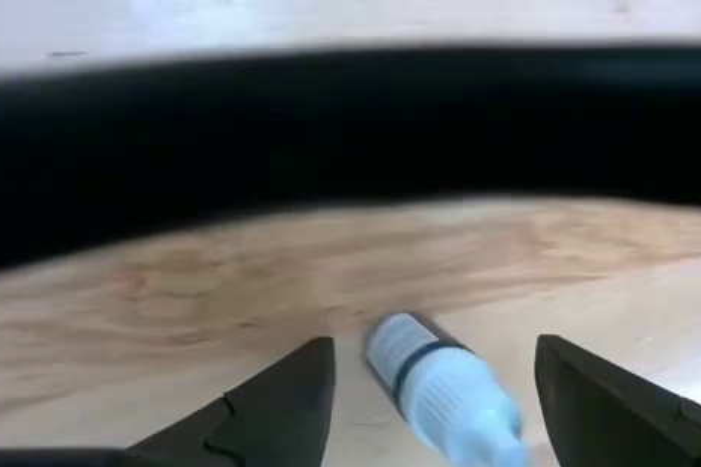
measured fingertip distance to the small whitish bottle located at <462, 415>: 0.032 metres
